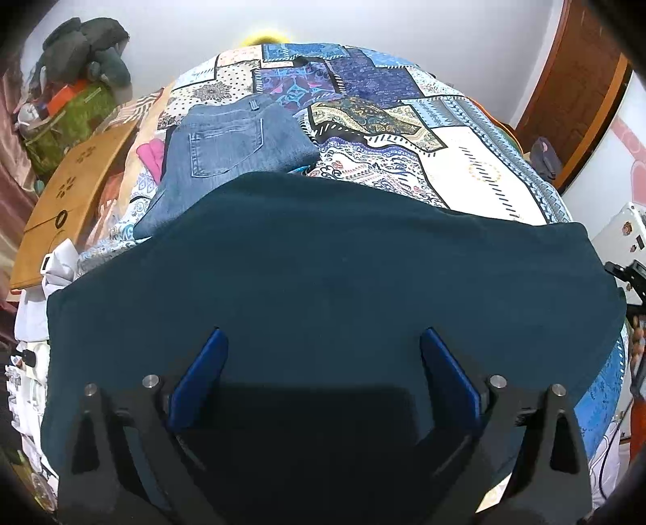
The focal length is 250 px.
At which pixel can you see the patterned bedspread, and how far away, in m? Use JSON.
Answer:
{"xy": [477, 162], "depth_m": 0.318}

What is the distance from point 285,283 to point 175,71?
1.630 metres

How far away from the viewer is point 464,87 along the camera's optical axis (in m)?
1.315

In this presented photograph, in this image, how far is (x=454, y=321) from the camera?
13.3 cm

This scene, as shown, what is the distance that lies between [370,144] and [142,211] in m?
0.347

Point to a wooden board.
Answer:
[69,198]

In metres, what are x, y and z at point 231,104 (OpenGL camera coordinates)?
(-0.181, 0.302, -0.390)

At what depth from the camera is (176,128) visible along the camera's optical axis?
0.327 meters

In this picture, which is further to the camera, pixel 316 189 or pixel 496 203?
pixel 496 203

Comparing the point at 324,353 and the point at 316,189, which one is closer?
the point at 324,353

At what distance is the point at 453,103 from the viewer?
1.424 feet

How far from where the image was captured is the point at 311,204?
177mm

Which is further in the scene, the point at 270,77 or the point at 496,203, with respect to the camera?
the point at 270,77

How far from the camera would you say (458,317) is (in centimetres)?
13.4

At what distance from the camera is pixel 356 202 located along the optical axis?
0.180 m

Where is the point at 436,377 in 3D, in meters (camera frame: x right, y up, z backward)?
(0.047, -0.050, -0.089)

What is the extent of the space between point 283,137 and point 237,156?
6.5 cm

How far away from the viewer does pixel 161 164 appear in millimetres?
324

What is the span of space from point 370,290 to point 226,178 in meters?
0.215
